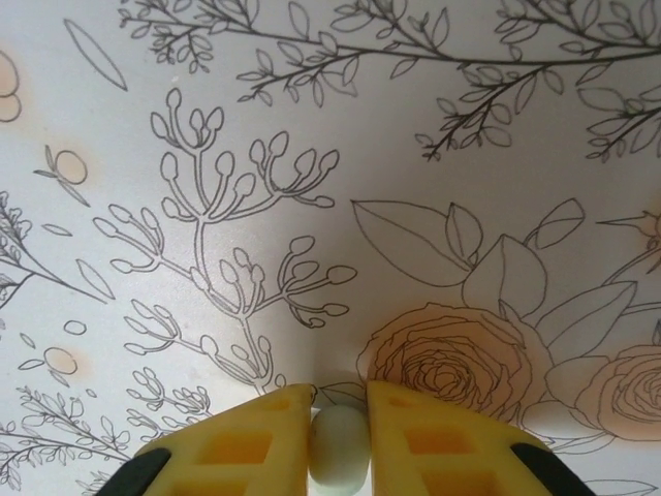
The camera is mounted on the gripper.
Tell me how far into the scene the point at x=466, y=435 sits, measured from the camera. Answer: I'd say 6.8 cm.
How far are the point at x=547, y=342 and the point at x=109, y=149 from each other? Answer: They're about 9.4 cm apart.
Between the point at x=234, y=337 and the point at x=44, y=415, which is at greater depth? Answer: The point at x=44, y=415 is further.
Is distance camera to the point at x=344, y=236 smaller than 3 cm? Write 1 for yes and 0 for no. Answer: 0
